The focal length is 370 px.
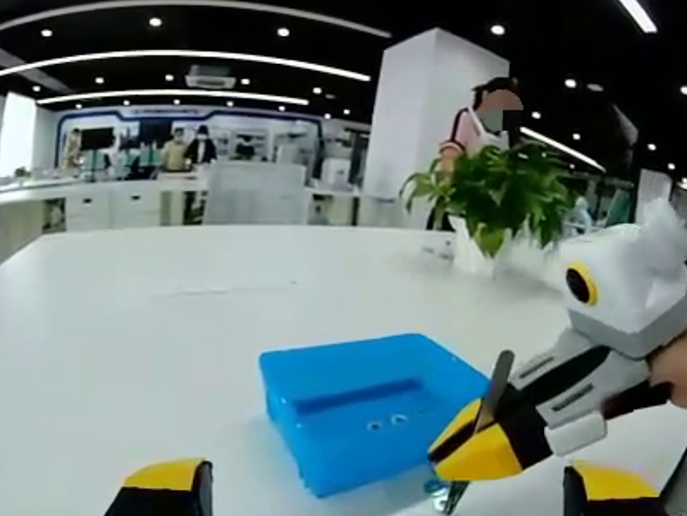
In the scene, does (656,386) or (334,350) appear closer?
(656,386)

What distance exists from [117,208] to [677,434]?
9.311 feet

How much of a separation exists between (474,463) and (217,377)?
0.850 feet

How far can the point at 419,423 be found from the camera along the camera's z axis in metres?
0.218

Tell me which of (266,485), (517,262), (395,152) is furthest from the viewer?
(395,152)

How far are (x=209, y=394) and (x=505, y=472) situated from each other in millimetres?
259

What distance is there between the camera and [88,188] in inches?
82.09

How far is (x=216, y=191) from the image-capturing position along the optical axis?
160.3 cm

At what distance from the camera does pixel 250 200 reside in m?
1.686

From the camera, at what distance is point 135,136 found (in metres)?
4.404

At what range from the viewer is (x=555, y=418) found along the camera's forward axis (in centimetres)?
14.8

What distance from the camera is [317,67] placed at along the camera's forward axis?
4.402 meters

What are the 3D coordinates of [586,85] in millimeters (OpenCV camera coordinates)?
(2585, -2025, 3047)

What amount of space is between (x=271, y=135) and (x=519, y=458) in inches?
203.01

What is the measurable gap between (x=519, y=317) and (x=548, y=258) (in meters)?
0.313

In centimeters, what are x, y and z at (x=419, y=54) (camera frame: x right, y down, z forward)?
(65.1, -196.4, 302.6)

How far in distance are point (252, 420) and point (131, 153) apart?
5.334 metres

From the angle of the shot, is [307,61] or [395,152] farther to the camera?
[307,61]

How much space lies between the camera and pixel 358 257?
857 mm

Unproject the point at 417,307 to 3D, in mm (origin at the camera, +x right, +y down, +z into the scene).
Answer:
(120, 80, 580)

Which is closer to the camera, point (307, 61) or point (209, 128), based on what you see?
point (307, 61)

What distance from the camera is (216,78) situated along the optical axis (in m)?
4.516

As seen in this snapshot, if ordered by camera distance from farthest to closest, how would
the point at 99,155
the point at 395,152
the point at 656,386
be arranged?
the point at 99,155 > the point at 395,152 > the point at 656,386
